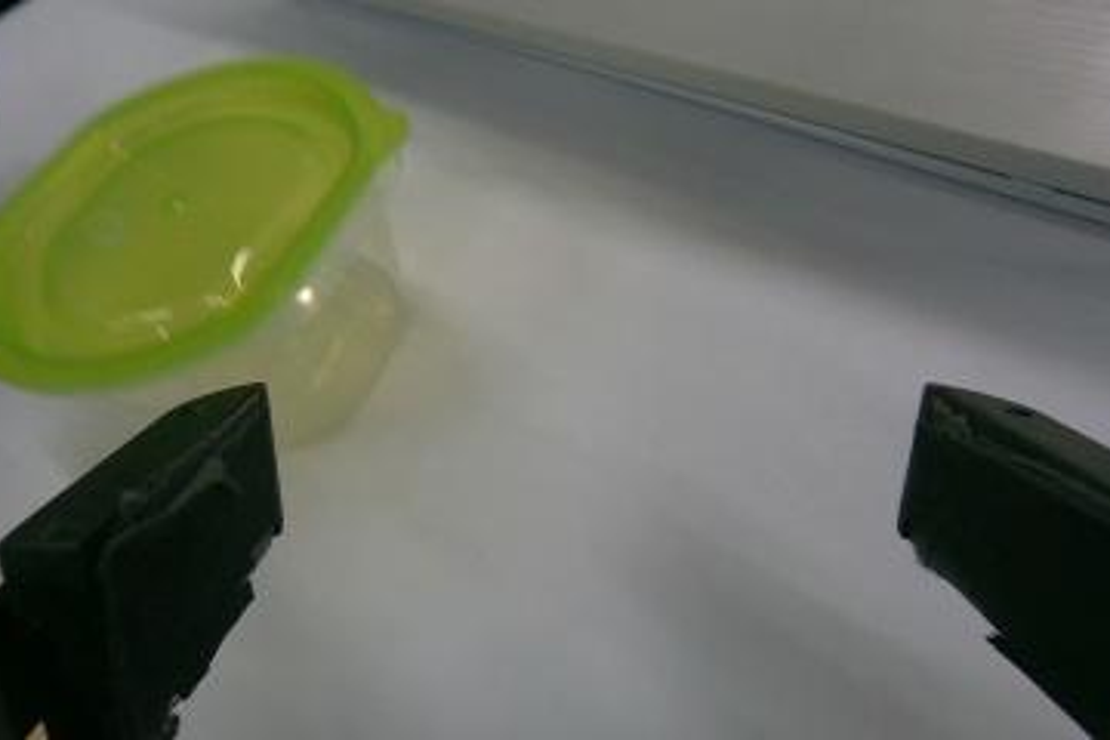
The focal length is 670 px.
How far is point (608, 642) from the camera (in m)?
0.14
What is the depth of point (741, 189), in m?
0.20
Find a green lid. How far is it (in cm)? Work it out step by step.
Location: (161, 235)
Edges: (17, 380), (328, 68)
Apparent size = sqrt((328 - 17)^2 + (380 - 68)^2) = 441 px
Real size ≈ 10.2 cm
Distance from the camera = focal length * real size / apparent size = 670 * 10.2 / 441 = 15.5 cm
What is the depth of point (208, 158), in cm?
17.4
